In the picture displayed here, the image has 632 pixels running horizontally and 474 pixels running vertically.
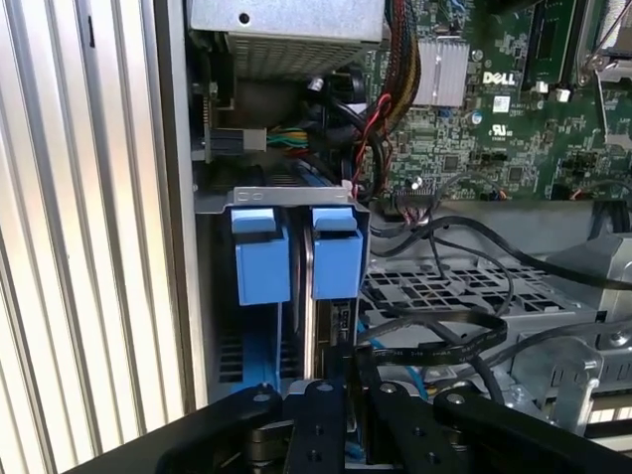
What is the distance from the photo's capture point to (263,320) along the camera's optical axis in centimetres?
28.0

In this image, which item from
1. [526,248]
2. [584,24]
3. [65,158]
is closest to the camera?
[65,158]

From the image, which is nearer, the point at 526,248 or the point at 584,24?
the point at 584,24

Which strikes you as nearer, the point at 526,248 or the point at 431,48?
the point at 431,48

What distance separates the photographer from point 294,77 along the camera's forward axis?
0.24m

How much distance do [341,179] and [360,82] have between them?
0.06m

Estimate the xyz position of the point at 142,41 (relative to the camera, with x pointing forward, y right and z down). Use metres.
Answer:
(0.263, -0.116, -0.131)

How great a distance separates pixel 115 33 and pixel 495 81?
0.881 feet

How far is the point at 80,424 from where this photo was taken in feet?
1.04

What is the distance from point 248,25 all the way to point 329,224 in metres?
0.07

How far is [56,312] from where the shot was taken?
0.958 feet

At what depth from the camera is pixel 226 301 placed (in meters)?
0.29

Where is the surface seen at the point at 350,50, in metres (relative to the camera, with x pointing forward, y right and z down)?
(0.144, 0.013, -0.068)

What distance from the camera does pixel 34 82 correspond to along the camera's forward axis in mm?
255

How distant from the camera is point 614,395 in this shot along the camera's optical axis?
11.60 inches

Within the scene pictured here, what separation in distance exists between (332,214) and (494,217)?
23.9 centimetres

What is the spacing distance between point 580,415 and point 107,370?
325 millimetres

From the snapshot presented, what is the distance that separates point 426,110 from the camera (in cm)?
28.9

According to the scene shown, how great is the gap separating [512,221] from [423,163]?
0.11 metres

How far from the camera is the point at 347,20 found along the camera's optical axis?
0.13 meters

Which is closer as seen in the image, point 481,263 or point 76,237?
point 76,237

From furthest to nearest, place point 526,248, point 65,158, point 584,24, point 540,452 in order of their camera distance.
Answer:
point 526,248 > point 584,24 > point 65,158 > point 540,452

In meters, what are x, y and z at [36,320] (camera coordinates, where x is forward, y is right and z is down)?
(0.291, -0.210, 0.063)
